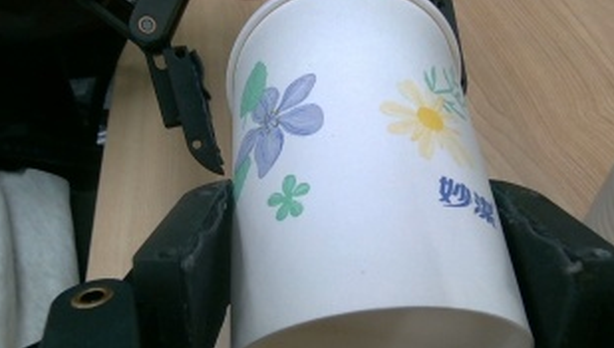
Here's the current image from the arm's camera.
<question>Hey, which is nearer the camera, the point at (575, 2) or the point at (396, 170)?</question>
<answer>The point at (396, 170).</answer>
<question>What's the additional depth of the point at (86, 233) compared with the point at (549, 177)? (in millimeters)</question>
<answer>92 mm more distance.</answer>
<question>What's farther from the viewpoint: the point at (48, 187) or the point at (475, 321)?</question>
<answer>That would be the point at (48, 187).</answer>
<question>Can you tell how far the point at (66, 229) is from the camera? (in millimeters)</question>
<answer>Looks like 291 mm.</answer>
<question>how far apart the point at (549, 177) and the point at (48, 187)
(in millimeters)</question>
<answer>roughly 336 mm</answer>
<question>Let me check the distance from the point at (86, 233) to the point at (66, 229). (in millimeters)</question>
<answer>Looks like 22 mm.</answer>
